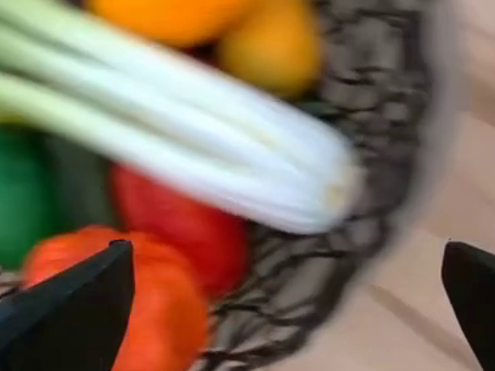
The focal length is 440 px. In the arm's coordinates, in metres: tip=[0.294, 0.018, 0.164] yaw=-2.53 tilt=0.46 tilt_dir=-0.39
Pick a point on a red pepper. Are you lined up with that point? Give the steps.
Red pepper: at (186, 229)
Spot straight below the gripper: (329, 232)
Error right in the image ≈ -0.070 m
Error up in the image ≈ 0.000 m
Image right, in the arm's axes = (cos(yaw), sin(yaw)) = (cos(-2.53), sin(-2.53)) = (-0.819, -0.574)
Image up, in the arm's axes = (-sin(yaw), cos(yaw)) = (0.574, -0.819)
Move = error right × image right + error up × image up = -0.070 × (-0.819, -0.574) + 0.000 × (0.574, -0.819) = (0.057, 0.040) m
Goal = tip + move = (0.294, 0.018) + (0.057, 0.040) = (0.351, 0.058) m
Distance to move = √(0.057² + 0.040²) = 0.070 m
Lined up (within 0.02 m)? 0.070 ≥ 0.02, so no
